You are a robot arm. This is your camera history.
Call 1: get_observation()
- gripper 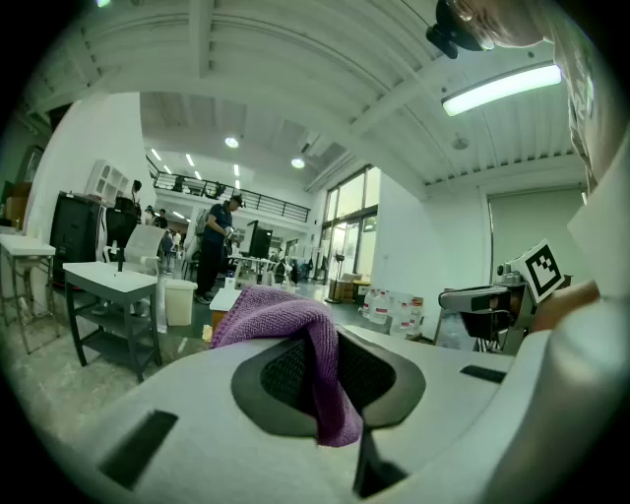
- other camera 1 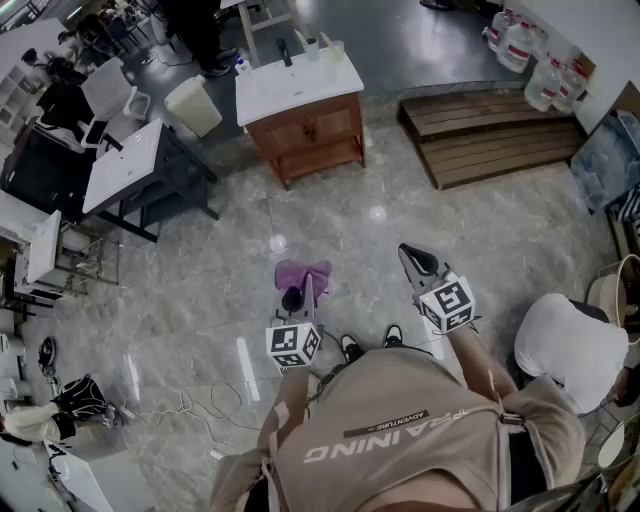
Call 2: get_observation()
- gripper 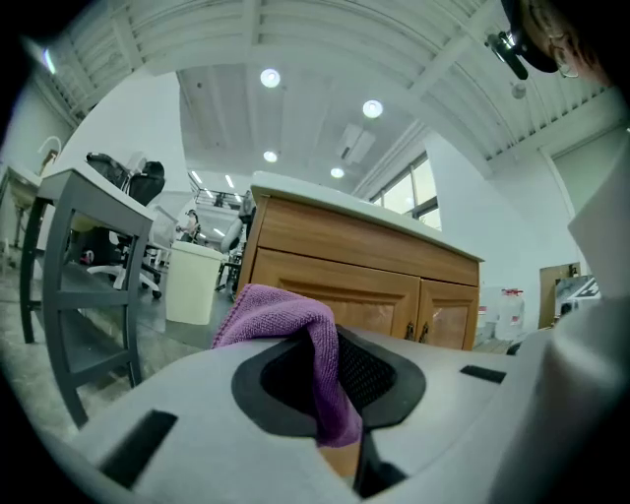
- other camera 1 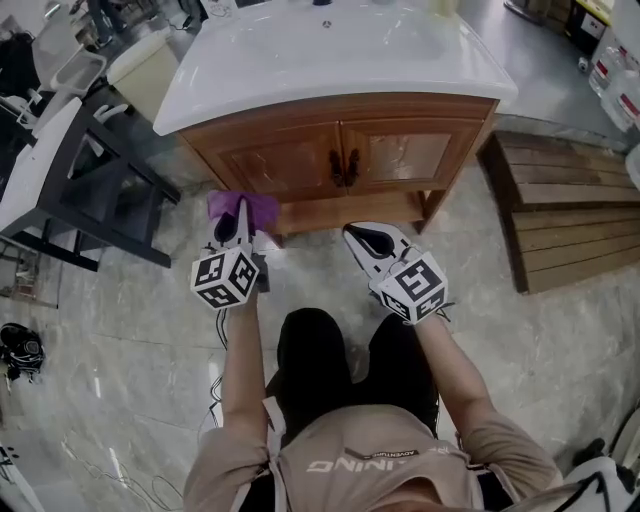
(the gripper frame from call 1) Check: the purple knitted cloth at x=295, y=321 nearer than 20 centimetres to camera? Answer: yes
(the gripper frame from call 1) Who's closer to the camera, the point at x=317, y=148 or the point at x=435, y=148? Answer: the point at x=435, y=148
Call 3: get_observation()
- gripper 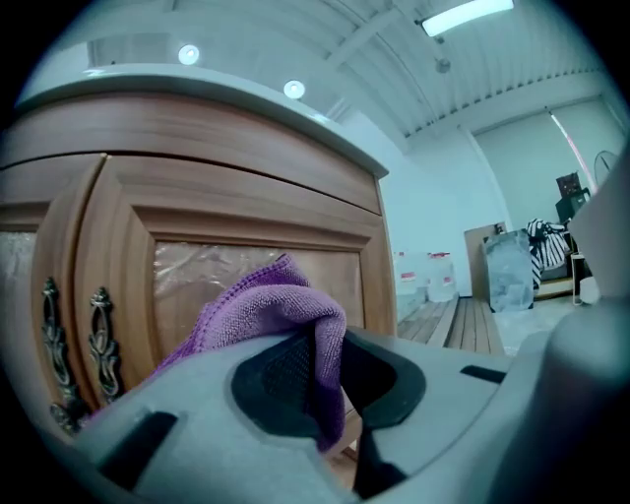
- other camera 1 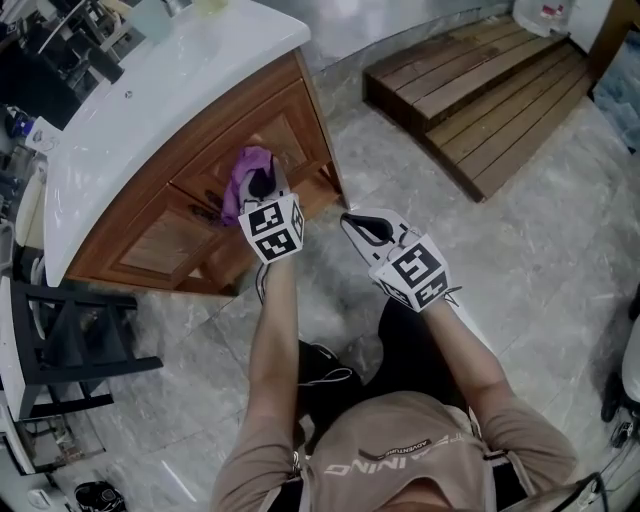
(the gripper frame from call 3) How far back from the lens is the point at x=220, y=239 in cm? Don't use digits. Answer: eight centimetres
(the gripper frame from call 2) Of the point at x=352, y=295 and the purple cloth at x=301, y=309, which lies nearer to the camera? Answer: the purple cloth at x=301, y=309
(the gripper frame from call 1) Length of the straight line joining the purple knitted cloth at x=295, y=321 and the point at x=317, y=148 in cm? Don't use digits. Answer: six hundred twenty-two centimetres
